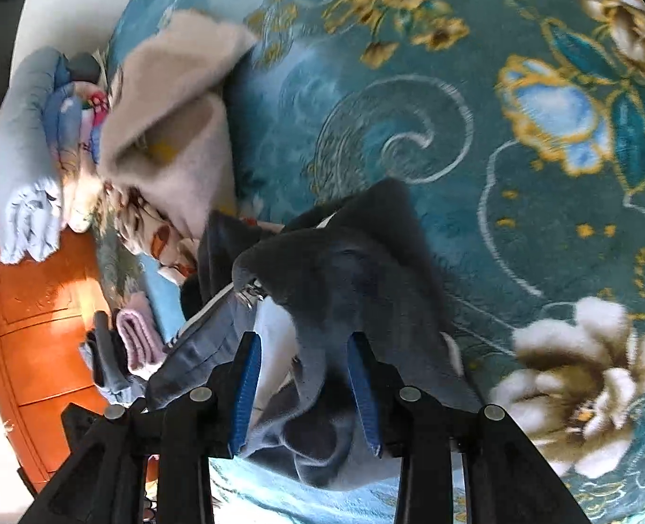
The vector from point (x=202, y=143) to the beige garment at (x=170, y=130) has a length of 0.060 metres.
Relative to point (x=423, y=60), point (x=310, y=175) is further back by 0.082 metres.
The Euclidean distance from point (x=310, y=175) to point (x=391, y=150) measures 0.079 metres.
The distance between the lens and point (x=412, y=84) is 0.175 metres.
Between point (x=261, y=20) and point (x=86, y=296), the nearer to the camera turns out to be point (x=261, y=20).
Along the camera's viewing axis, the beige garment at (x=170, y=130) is 0.259 metres out.
